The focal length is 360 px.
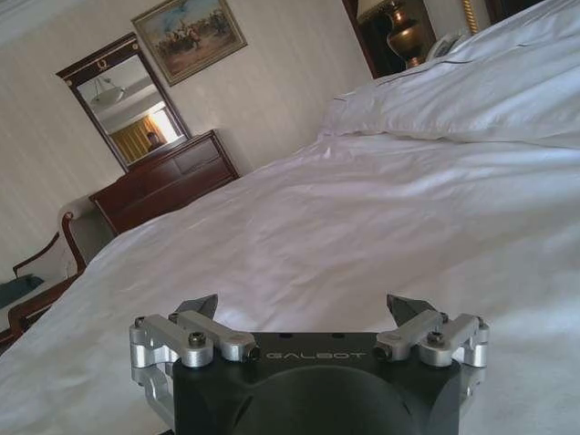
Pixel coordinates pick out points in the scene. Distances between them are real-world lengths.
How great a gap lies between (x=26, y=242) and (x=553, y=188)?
4040mm

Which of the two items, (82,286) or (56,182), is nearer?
(82,286)

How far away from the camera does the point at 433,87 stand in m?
0.714

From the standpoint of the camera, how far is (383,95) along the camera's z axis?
0.912m

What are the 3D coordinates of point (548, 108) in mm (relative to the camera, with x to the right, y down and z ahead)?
(317, -134, 440)

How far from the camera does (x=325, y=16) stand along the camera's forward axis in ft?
10.524

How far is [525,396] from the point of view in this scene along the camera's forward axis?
201 millimetres

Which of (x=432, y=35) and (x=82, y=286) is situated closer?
(x=82, y=286)

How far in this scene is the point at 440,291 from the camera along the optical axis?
30.5cm

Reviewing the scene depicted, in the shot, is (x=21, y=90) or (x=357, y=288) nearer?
(x=357, y=288)

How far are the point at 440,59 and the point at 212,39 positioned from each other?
9.239 feet

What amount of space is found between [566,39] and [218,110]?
3.090 metres

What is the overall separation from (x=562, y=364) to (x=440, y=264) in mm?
153

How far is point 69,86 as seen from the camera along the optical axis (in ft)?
9.922

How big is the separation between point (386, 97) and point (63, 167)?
10.720ft

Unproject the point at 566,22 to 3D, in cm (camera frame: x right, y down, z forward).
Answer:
(42.0, -29.6, 54.9)

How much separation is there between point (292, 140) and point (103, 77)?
5.696 feet

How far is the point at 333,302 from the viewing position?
393 mm

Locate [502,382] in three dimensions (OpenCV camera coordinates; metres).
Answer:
(0.127, 0.098, 0.212)

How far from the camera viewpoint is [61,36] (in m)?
2.973

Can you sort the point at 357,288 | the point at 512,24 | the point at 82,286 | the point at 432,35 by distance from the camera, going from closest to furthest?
the point at 357,288
the point at 82,286
the point at 512,24
the point at 432,35

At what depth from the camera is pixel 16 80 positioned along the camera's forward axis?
3.002 meters

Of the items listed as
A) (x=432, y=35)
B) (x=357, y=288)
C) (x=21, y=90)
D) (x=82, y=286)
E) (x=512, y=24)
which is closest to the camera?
(x=357, y=288)
